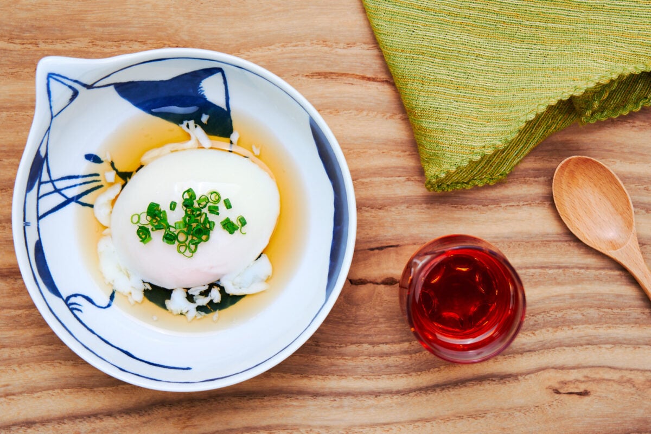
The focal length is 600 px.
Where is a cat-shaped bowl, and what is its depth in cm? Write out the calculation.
Location: (119, 129)
Endpoints: (41, 62), (299, 345)
Size in the image = sqrt((299 - 41)^2 + (345 - 62)^2) = 383 px
True size: about 14.7 cm
Depth = focal length * true size / size in the image = 600 * 14.7 / 383 = 23.0 cm
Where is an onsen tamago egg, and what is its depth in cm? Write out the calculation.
Location: (220, 242)
Endpoints: (114, 245), (277, 188)
Size in the image = sqrt((277 - 114)^2 + (245 - 188)^2) = 173 px
True size: about 6.7 cm
Depth = focal length * true size / size in the image = 600 * 6.7 / 173 = 23.2 cm
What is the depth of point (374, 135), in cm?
24.0
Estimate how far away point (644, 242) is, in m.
0.25
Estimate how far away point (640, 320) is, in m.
0.25
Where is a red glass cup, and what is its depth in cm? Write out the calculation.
Location: (462, 299)
Endpoints: (423, 245), (500, 352)
Size in the image = sqrt((500 - 423)^2 + (352 - 245)^2) = 132 px
True size: about 5.1 cm
Depth = focal length * true size / size in the image = 600 * 5.1 / 132 = 23.2 cm
